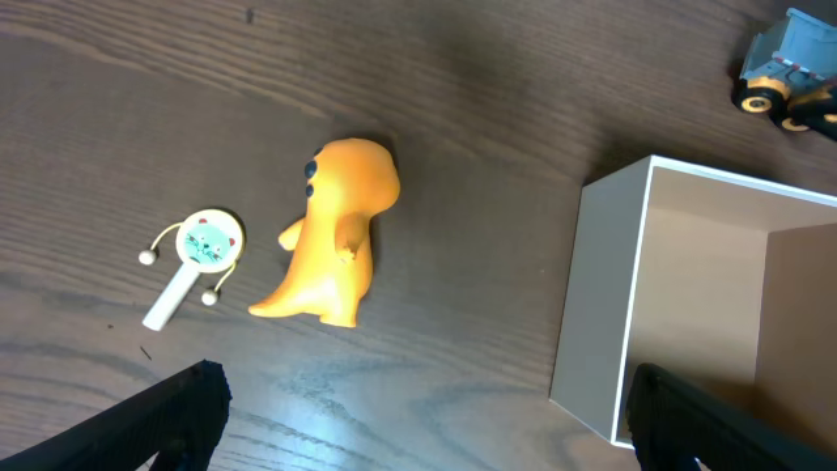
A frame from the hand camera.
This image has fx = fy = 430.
**Laying a cloth over one half of the frame, right or left, which half leaves the small white rattle toy seen at (211,234) covered?**
left

**After a horizontal flip of the picture, would the orange toy seen at (353,189) sit further to the right or left than the small white rattle toy seen at (211,234)?**
left

